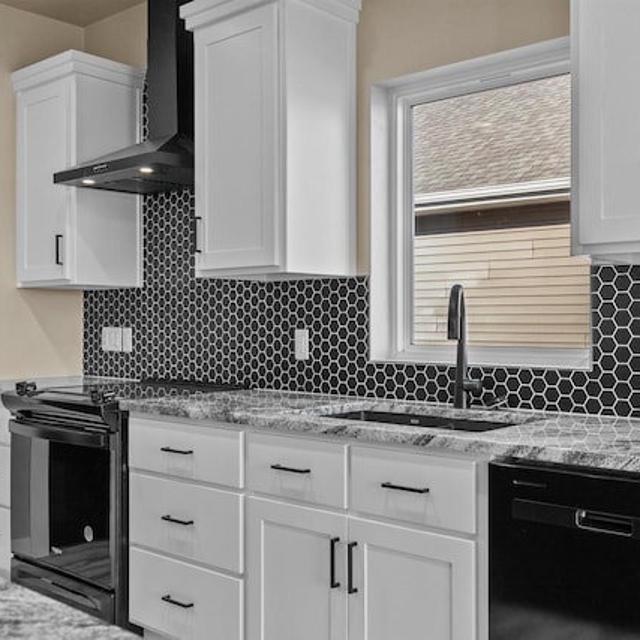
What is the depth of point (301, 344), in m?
3.297
